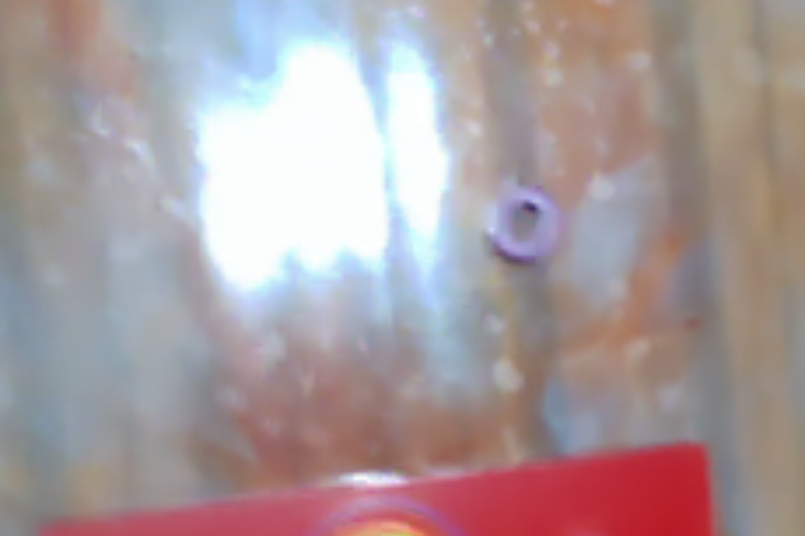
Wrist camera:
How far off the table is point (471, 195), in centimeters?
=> 0.0
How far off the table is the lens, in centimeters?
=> 42.6
